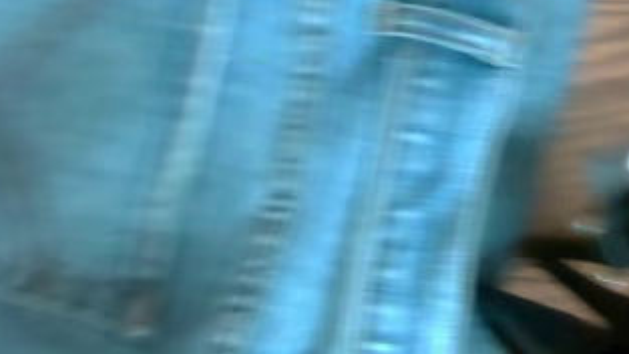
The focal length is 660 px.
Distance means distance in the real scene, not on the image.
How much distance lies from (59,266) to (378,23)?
0.486ft

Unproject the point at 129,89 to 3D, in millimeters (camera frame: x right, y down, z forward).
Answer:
(-67, -32, 243)

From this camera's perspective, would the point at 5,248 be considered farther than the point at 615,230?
Yes

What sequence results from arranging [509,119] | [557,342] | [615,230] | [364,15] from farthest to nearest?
[509,119], [364,15], [557,342], [615,230]

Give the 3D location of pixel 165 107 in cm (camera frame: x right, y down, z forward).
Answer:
(-5.4, -2.5, 24.3)

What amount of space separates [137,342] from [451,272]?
119 mm

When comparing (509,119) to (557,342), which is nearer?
(557,342)

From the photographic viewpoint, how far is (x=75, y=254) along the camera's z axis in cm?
24.4

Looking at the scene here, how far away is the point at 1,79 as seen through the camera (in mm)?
239

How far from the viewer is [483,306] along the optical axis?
0.287 m

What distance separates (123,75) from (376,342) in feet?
0.444

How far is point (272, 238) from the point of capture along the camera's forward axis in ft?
0.800

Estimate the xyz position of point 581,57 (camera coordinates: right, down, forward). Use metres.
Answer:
(0.125, -0.056, 0.297)

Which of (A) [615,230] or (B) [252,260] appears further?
(B) [252,260]

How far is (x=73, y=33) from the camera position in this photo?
0.787ft

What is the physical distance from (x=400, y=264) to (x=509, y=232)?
86 mm

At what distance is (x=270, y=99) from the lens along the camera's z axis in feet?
0.803

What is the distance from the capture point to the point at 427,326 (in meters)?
0.246

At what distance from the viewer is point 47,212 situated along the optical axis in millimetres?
244

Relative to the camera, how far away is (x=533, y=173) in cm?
30.4

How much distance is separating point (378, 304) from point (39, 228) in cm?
12.7

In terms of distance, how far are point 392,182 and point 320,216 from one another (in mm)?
30

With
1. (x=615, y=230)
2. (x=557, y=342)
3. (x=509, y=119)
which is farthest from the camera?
(x=509, y=119)
